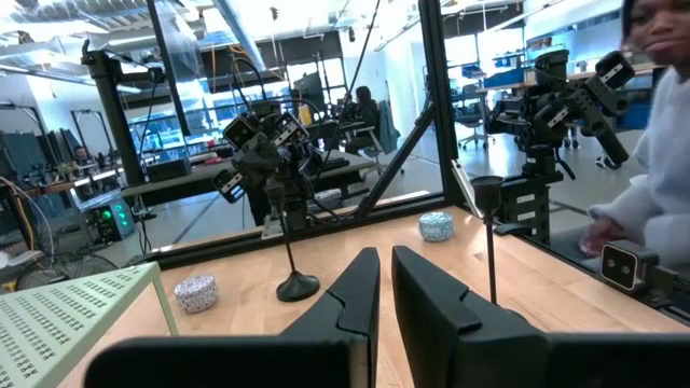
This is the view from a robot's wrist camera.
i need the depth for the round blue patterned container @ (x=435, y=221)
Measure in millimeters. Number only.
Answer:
624
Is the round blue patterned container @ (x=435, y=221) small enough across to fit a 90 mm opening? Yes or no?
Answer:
yes
